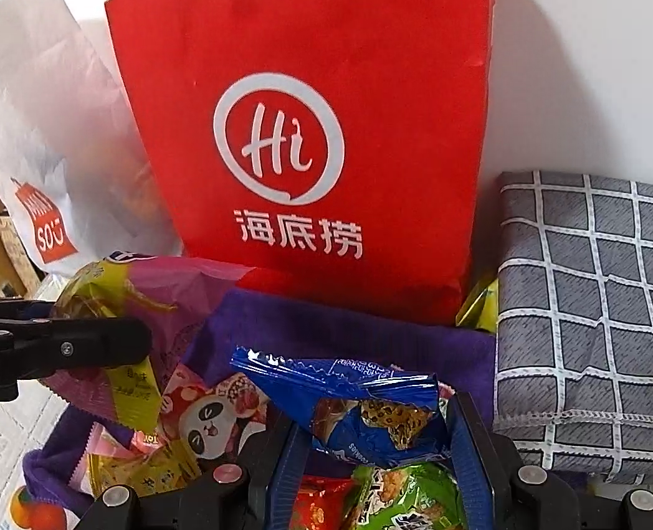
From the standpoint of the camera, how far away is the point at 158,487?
0.158 metres

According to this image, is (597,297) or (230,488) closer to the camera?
(230,488)

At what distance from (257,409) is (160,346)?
0.097 metres

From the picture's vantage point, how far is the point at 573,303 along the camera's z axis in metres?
0.205

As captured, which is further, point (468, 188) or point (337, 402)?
point (468, 188)

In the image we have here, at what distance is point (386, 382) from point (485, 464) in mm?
33

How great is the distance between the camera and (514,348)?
0.197 meters

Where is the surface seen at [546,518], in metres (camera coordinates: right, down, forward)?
(0.040, 0.047, 0.051)

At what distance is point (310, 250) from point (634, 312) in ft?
0.743

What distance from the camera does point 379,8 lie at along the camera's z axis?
0.145 meters

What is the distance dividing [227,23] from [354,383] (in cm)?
18.6

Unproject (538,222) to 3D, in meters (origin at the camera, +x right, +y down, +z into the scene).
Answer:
(0.154, -0.035, 0.252)

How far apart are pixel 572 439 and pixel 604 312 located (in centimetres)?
9.1

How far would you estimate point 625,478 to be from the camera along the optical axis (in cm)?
15.2

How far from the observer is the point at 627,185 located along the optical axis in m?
0.235

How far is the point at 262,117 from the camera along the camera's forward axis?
20.1cm

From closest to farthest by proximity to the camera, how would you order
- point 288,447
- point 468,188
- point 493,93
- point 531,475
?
point 531,475, point 288,447, point 468,188, point 493,93

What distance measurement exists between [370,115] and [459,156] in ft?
0.161

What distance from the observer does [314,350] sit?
275 millimetres

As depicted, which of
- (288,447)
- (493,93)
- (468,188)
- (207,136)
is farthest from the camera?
(493,93)

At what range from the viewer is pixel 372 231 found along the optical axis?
0.748 ft

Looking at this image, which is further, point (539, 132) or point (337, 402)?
point (539, 132)

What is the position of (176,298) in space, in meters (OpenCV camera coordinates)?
(-0.064, 0.013, 0.153)
